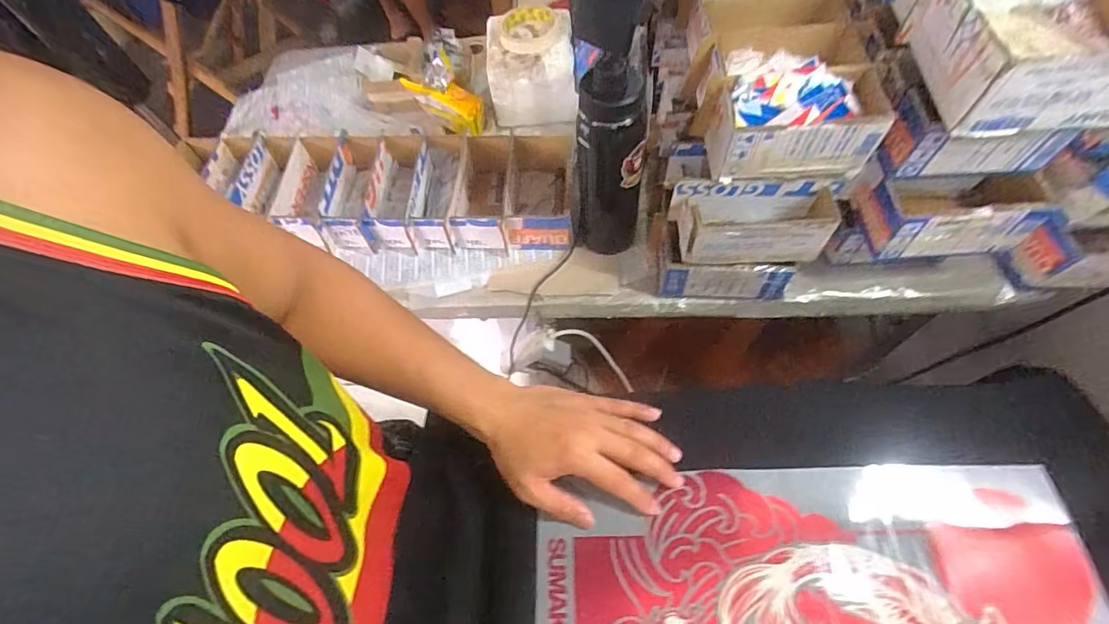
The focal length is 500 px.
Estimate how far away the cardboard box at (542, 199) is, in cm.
72.7
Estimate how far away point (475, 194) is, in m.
0.698
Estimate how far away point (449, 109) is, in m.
0.782
